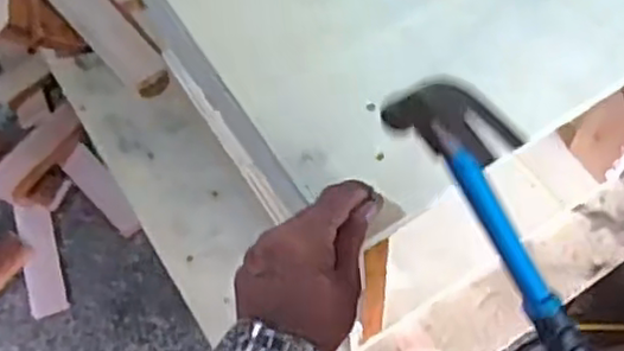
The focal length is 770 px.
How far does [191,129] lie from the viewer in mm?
1047

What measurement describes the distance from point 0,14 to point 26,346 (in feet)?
2.08

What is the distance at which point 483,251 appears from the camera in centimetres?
88.7

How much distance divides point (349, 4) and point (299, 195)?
192mm

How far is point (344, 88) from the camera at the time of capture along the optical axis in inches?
25.38

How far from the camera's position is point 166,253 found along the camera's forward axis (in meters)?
0.93

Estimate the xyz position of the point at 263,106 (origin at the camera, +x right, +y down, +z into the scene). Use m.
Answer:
(-0.036, -0.057, 0.633)

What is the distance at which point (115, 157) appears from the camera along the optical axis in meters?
0.97

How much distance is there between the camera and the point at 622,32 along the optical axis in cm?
63.7

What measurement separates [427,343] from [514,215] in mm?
182

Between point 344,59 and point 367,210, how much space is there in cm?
16.8

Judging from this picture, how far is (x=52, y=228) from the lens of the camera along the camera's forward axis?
1.52m

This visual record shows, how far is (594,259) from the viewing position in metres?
0.89

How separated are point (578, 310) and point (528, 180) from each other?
62.4cm

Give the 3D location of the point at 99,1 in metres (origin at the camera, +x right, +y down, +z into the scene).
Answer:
(-0.272, -0.228, 1.044)

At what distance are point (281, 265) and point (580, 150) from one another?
1.811 ft

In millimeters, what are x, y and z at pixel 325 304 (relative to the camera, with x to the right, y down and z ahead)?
(11, 82, 504)

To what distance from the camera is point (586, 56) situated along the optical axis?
622mm
